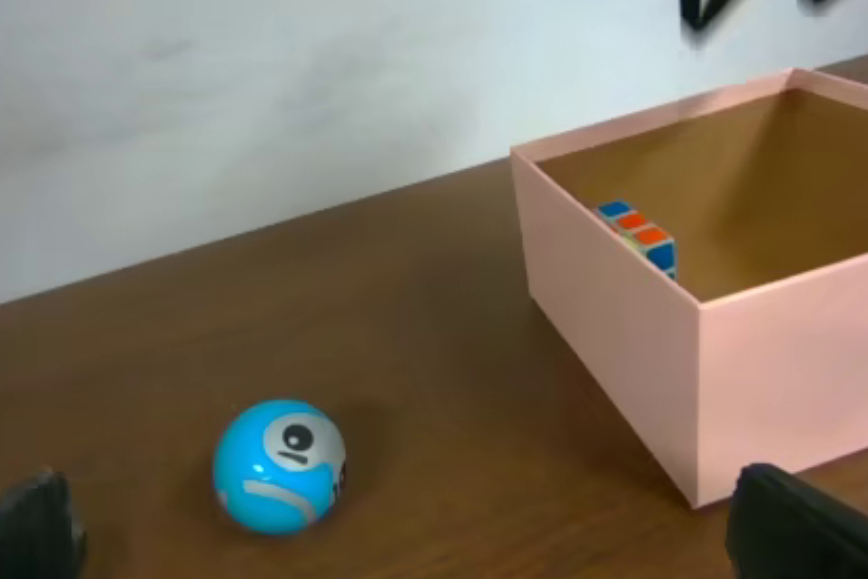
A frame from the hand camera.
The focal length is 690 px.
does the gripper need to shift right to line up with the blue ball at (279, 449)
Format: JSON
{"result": false}

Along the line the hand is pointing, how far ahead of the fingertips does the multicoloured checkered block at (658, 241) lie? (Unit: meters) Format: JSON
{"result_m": 0.262}

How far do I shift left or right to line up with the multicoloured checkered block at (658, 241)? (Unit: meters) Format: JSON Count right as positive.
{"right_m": 0.132}

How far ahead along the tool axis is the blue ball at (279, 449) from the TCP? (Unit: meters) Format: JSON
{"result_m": 0.153}

